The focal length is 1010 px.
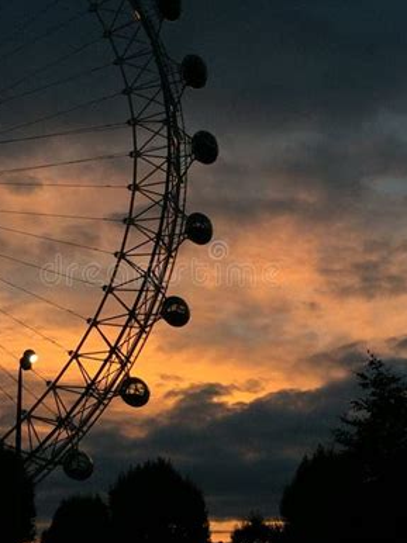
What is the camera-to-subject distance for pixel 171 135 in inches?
1313

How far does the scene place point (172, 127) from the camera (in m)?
33.5

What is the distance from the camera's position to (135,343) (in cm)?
3170

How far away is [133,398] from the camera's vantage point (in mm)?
31678

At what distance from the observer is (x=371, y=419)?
38.4 meters

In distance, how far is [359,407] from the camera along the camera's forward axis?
128 ft

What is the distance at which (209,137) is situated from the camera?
33744 millimetres

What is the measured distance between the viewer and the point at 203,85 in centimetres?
3407

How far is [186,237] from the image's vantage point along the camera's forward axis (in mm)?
33181
